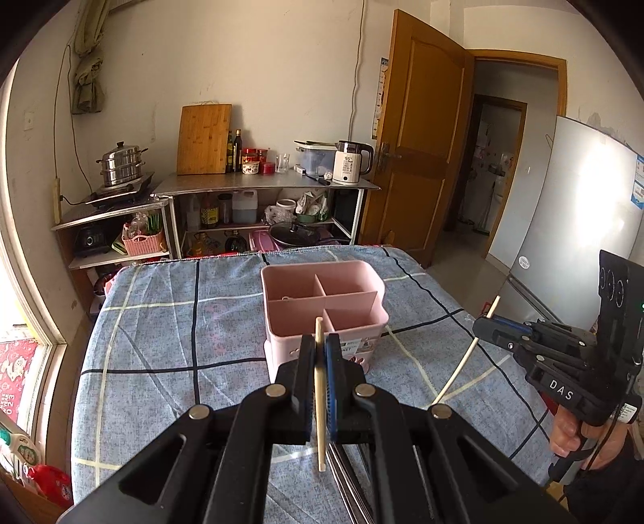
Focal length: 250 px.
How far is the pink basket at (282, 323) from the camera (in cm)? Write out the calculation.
Actual span ≈ 15.3 cm
Opposite edges: (265, 323), (388, 316)
Apparent span = sqrt((388 - 265)^2 + (323 - 316)^2) = 123 px
Depth = focal length * actual span / apparent span = 250 * 15.3 / 123 = 31.1 cm
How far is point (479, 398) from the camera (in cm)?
30.6
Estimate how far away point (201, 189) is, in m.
0.999
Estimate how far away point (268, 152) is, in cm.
141.9
